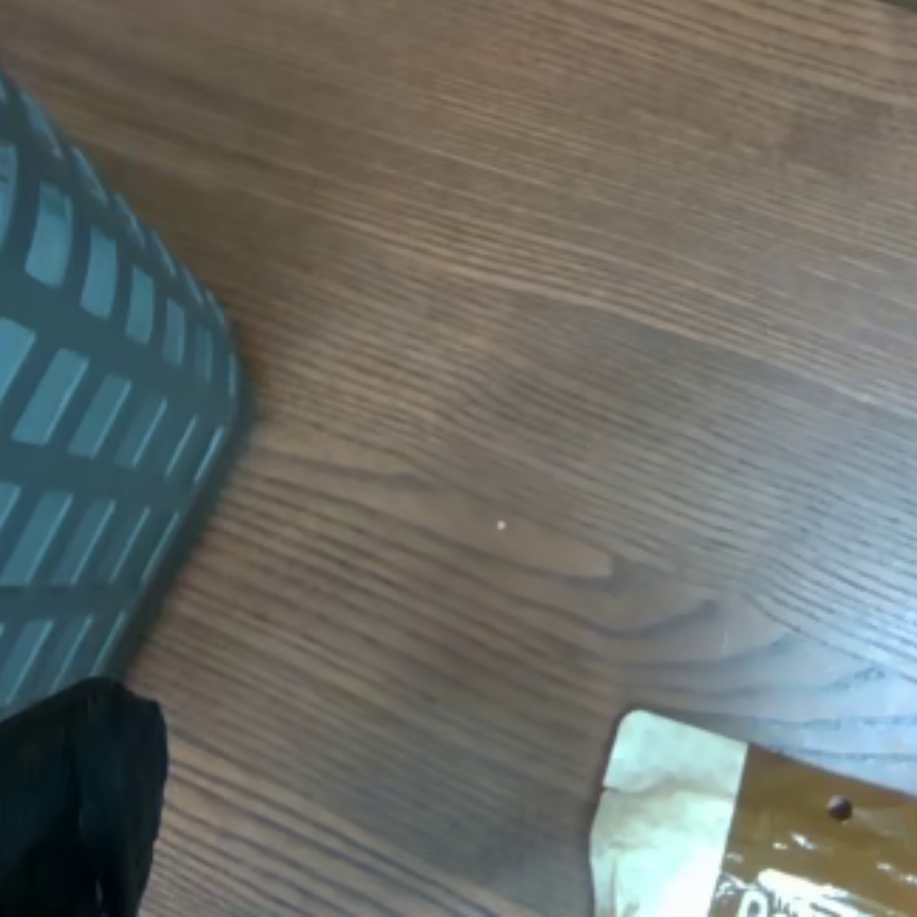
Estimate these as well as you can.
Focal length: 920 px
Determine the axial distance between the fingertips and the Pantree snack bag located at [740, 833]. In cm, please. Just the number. 13.4
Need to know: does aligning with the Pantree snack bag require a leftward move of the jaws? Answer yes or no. No
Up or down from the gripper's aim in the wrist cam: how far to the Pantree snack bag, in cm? 17.9 down
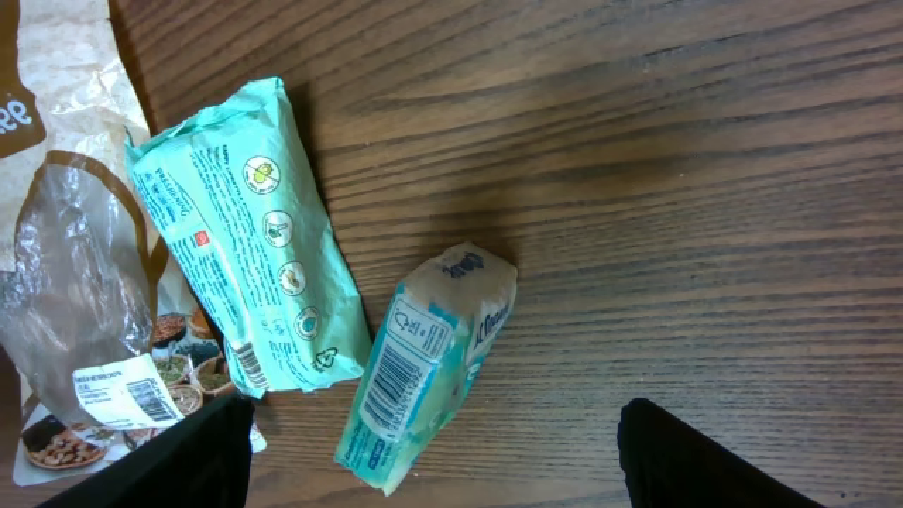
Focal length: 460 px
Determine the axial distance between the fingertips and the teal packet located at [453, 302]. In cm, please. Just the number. 3.4
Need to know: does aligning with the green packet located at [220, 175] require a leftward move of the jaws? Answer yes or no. Yes
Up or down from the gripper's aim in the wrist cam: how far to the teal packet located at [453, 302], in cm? 0.8 up
